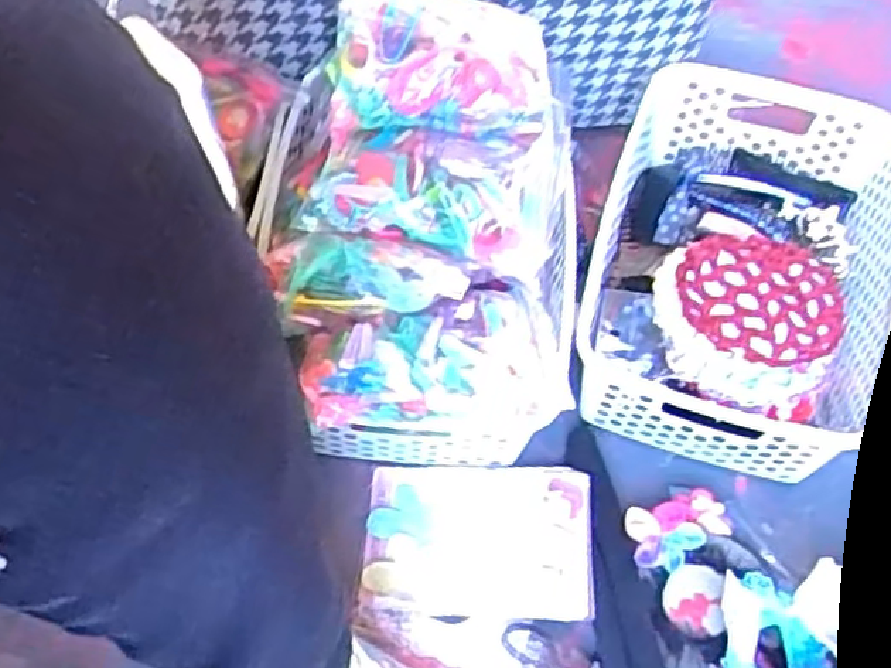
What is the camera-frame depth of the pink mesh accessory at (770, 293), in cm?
55.7
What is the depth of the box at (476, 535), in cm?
58.5
